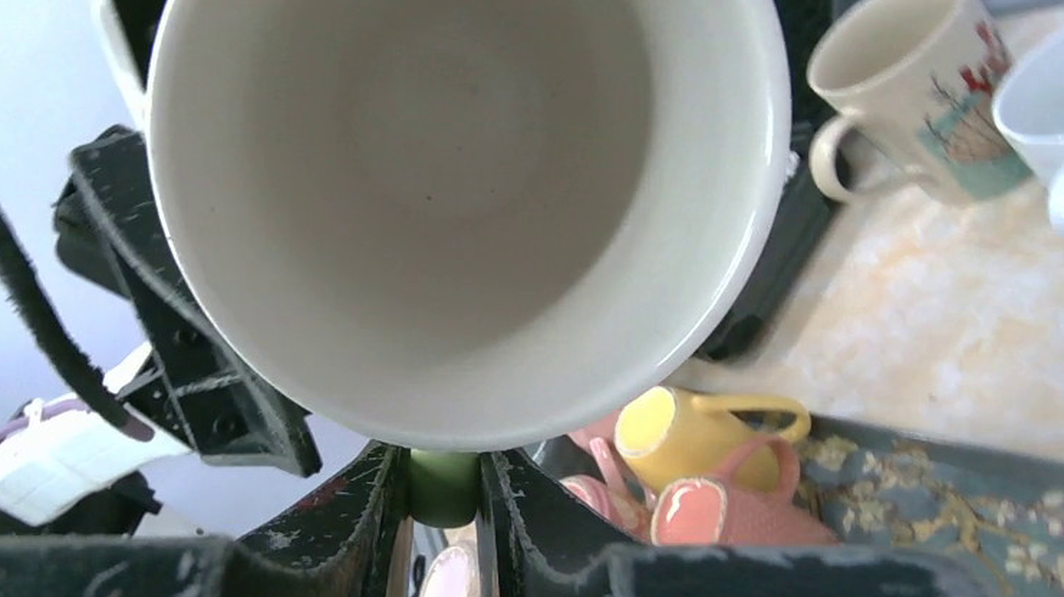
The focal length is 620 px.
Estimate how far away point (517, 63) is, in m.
0.122
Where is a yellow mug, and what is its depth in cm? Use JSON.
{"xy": [681, 429], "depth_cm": 40.2}
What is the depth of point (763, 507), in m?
0.345
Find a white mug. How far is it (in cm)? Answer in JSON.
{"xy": [470, 162], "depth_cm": 13.1}
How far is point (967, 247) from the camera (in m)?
0.417
